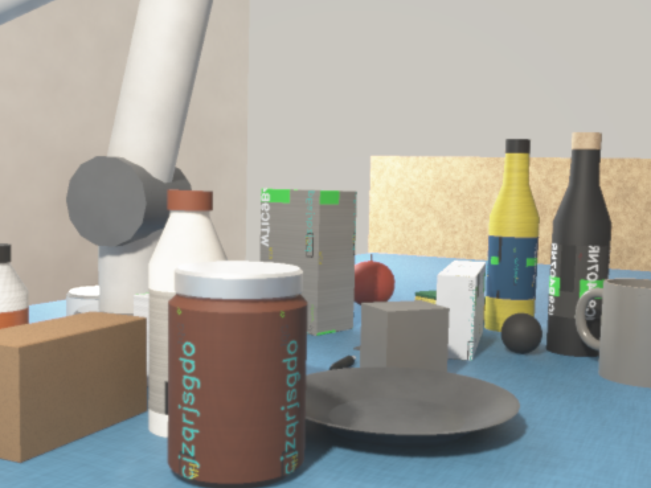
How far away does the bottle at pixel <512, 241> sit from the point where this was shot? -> roughly 0.881 m
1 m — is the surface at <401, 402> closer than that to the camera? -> yes
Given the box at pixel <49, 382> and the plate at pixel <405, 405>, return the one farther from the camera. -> the plate
